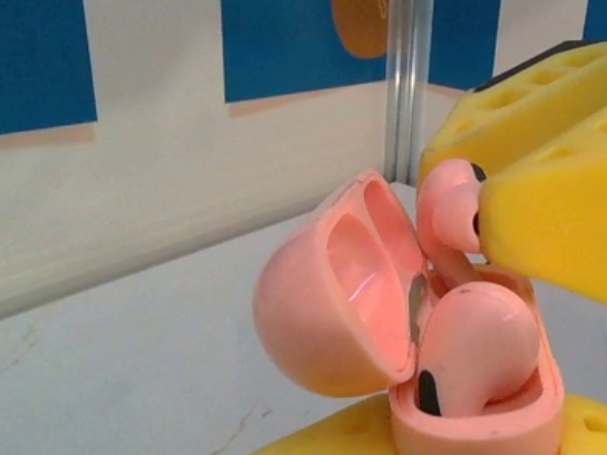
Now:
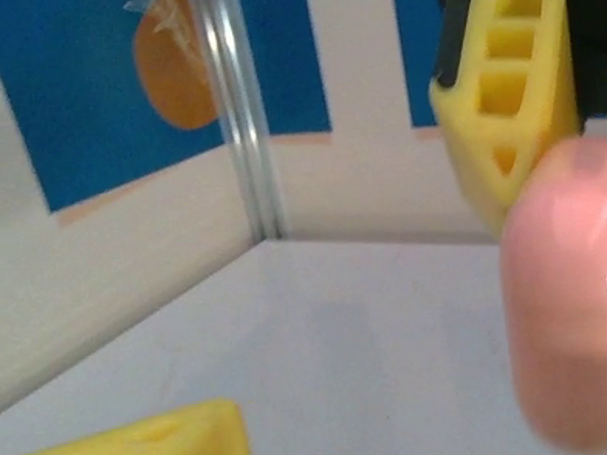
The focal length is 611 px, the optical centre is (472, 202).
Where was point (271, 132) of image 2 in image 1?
[430, 80]
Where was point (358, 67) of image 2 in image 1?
[535, 39]
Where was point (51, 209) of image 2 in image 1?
[226, 99]
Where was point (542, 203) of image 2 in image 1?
moved
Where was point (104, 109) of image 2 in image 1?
[294, 18]
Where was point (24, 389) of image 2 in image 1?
[162, 254]
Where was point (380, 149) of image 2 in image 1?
hidden
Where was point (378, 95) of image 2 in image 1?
hidden
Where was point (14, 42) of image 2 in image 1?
out of view
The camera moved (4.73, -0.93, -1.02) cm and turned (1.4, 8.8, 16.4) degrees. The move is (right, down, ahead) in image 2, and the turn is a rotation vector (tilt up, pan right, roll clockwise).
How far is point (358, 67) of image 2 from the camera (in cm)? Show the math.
Match in image 1: (535, 39)
Lens distortion: small
Corrected for the turn = (535, 39) rotated by (-1.4, -8.8, -16.4) degrees = (396, 57)
Shift in x = 396 - 358 = 38 px
Pixels from centre = 396 - 472 = -76 px
Depth = (focal length * move right - pixels from centre * move ahead) / shift = (611 * 4.73 - (-76) * (-1.02)) / 38 = (2890.03 - 77.52) / 38 = 2812.51 / 38 = 74.0 cm
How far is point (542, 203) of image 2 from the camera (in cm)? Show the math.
Match in image 1: it moved, so can't triangulate
Depth by eye ≈ 8.8 cm
